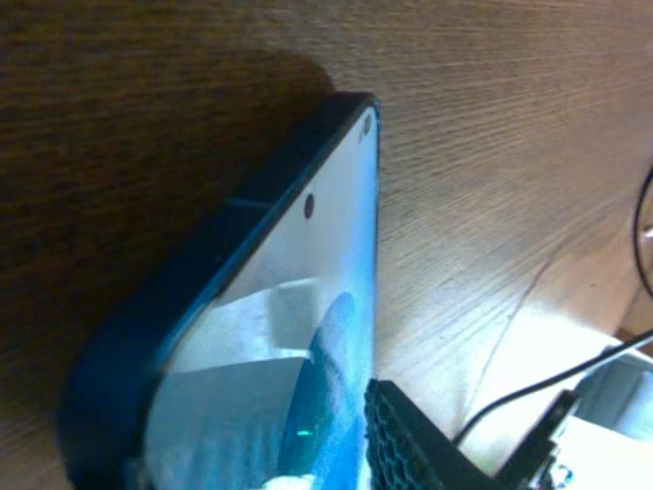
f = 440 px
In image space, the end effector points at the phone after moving up.
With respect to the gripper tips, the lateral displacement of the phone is 1.3 centimeters to the left.
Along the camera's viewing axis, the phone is 6.9 centimeters out.
